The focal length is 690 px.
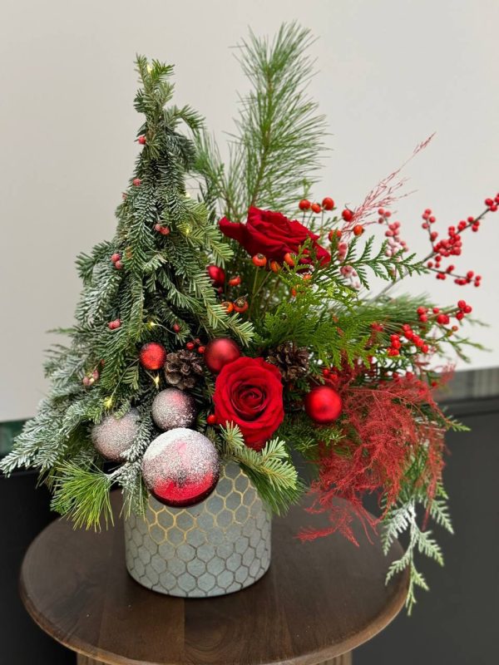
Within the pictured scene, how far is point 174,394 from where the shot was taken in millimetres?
679

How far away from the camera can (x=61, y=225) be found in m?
1.04

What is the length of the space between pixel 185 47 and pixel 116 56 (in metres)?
0.11

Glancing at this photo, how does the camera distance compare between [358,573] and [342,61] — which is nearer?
[358,573]

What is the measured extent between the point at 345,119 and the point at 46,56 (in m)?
0.50

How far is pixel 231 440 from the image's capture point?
2.02 feet

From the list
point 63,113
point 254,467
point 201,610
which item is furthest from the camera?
point 63,113

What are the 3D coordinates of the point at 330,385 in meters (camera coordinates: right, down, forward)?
(0.09, 0.06, 0.74)

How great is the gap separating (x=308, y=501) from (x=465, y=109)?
0.76 m

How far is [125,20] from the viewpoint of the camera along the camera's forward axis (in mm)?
1026

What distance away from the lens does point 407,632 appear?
1.33m

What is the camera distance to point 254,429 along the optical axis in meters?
0.63

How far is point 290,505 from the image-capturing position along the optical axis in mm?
995

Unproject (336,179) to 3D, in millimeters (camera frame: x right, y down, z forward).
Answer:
(150, -266, 1186)

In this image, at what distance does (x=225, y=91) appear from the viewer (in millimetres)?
1087

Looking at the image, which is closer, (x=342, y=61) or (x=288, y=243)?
(x=288, y=243)

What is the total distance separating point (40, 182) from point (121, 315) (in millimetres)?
412

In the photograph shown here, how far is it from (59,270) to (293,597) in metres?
0.59

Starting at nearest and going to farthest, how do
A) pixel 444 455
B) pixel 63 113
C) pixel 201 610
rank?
1. pixel 201 610
2. pixel 63 113
3. pixel 444 455

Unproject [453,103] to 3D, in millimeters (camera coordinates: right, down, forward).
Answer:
(369, -414, 1237)

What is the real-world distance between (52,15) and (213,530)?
0.76 meters

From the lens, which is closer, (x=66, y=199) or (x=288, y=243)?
(x=288, y=243)

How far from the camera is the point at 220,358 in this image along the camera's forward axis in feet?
2.25
